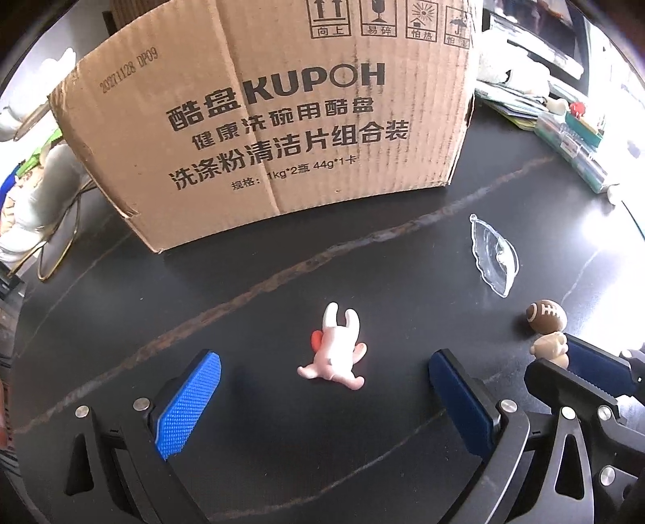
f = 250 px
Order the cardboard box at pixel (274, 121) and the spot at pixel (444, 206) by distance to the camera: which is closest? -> The cardboard box at pixel (274, 121).
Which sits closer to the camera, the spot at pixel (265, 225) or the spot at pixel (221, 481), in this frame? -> The spot at pixel (221, 481).
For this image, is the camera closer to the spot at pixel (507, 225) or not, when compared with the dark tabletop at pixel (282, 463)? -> No.
